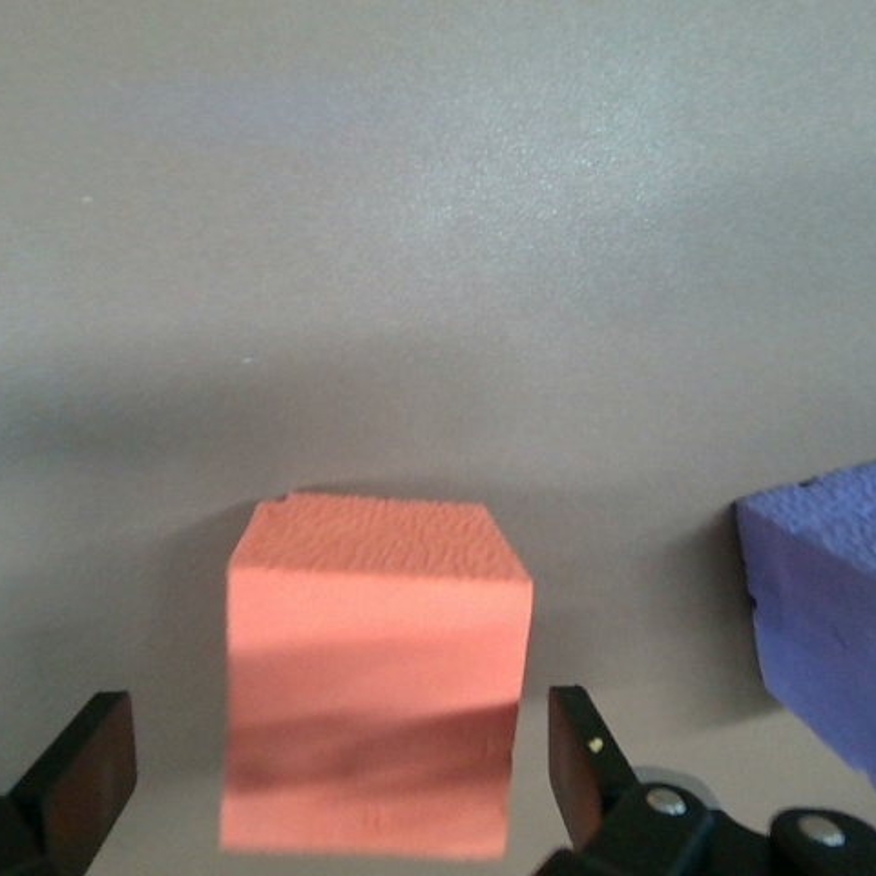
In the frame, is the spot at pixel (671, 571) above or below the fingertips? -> above
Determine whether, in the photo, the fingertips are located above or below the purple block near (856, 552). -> below
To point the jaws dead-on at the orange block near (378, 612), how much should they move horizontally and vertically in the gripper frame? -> right by 0.9 cm and up by 3.0 cm
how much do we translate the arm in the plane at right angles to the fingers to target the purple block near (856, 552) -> right by 11.9 cm and up by 3.4 cm
